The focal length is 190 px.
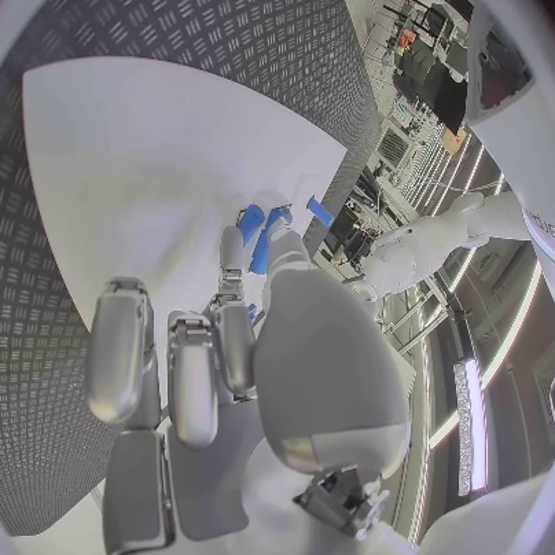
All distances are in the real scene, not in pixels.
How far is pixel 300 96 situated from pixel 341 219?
180.4 cm

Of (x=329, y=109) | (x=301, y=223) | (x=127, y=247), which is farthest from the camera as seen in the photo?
(x=301, y=223)

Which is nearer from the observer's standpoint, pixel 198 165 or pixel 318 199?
pixel 198 165

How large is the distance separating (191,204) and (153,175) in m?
0.03

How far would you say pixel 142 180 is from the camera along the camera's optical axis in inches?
2.65

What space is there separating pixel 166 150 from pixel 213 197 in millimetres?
46

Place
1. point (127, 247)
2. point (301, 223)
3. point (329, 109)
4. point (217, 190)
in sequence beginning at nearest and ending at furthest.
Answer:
point (127, 247) < point (217, 190) < point (329, 109) < point (301, 223)

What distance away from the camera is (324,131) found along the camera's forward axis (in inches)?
7.53

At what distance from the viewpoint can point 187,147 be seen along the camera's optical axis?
0.08 meters

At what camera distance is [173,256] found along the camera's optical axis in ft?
0.37

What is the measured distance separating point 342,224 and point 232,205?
1821 mm

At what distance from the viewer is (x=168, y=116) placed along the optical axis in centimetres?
6.1

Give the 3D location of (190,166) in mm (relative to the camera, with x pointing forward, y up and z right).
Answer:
(87, 49, -46)

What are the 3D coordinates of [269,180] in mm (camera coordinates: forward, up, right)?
(160, 70, -6)

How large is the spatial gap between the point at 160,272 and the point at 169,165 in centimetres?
6.0

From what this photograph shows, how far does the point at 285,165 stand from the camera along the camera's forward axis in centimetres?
16.6

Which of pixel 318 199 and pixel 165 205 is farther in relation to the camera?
pixel 318 199

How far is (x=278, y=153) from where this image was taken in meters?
0.15

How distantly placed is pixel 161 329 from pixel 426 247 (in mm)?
470

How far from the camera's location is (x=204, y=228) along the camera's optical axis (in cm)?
12.4

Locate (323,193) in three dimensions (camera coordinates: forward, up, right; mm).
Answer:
(322, 123, 85)

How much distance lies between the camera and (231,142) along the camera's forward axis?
10.0 cm

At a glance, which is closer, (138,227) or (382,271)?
(138,227)
